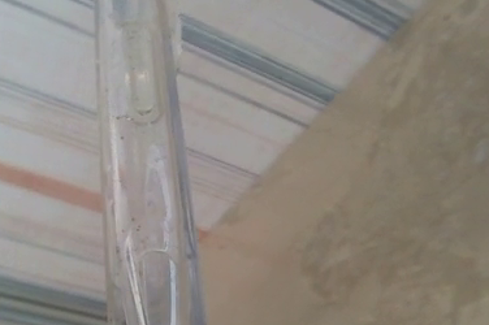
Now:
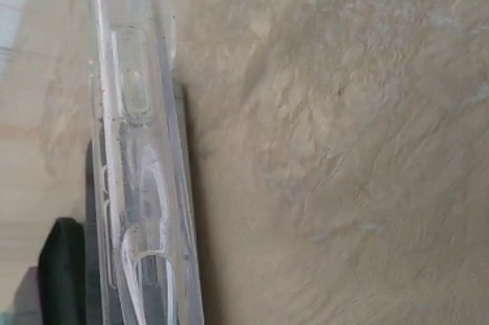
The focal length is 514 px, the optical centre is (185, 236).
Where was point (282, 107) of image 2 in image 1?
out of view
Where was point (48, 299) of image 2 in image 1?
out of view
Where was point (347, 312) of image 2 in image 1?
out of view
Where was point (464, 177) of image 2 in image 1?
out of view
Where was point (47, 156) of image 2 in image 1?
[316, 277]
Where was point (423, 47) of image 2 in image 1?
out of view
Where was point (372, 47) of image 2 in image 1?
out of view
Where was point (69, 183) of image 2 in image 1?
[355, 307]
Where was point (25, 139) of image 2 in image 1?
[276, 256]
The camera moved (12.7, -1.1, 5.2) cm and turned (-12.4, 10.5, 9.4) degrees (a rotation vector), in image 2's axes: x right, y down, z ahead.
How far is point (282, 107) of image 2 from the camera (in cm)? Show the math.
Same point in image 1: out of view, so can't triangulate
Depth by eye ≈ 15.5 cm
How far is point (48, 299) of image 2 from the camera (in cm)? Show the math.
Same point in image 1: out of view, so can't triangulate
Depth by eye ≈ 34.3 cm
